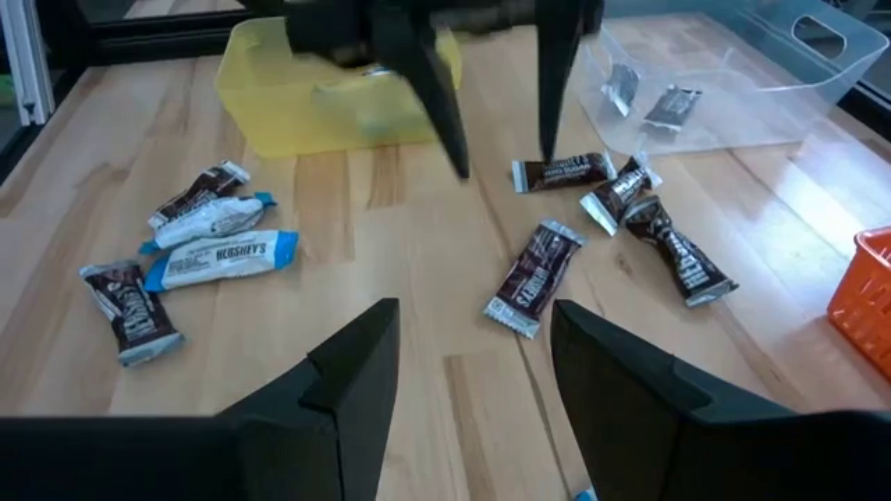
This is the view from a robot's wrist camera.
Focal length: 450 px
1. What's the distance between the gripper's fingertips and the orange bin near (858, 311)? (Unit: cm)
25
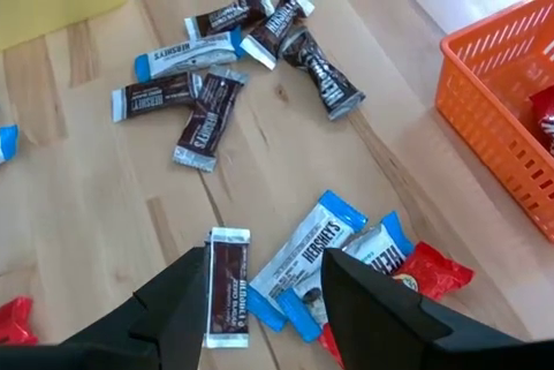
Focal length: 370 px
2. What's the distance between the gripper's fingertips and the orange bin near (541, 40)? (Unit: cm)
30
